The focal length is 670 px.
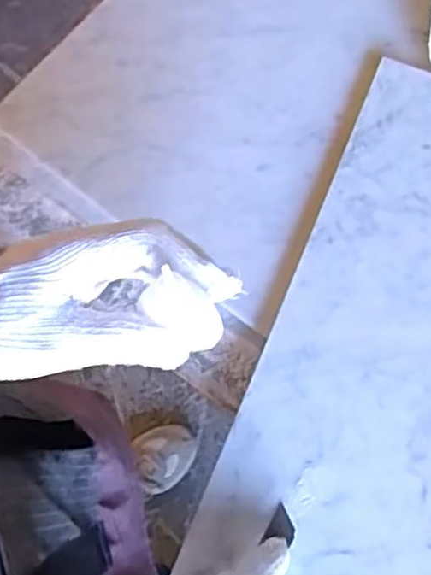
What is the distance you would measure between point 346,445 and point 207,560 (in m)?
0.108

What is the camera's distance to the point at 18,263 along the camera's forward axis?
1.080 feet

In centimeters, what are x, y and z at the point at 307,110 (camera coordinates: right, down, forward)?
(6.9, -13.3, 49.1)

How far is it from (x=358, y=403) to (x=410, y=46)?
0.277 meters

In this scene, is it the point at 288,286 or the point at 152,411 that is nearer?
the point at 288,286

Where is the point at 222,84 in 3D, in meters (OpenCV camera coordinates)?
(0.006, -0.156, 0.507)

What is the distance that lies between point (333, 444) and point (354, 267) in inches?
4.63

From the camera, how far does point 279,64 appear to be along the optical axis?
0.501 metres

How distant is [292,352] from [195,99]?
0.206 m

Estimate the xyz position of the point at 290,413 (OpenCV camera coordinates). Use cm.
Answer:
(4.9, 8.0, 43.5)

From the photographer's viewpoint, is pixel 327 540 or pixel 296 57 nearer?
pixel 327 540

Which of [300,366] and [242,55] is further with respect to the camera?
[242,55]

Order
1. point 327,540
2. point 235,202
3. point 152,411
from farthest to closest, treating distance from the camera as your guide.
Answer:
point 152,411
point 235,202
point 327,540

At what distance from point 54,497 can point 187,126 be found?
306mm

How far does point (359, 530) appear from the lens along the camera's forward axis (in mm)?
417

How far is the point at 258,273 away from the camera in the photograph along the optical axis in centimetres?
46.9

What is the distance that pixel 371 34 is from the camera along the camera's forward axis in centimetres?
50.3

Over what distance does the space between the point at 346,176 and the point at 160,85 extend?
160mm

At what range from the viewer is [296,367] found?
44.2 centimetres

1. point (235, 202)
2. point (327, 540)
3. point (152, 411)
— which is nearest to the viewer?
point (327, 540)

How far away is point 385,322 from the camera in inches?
17.37

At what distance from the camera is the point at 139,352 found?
0.337 metres

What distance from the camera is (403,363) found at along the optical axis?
43.5 cm
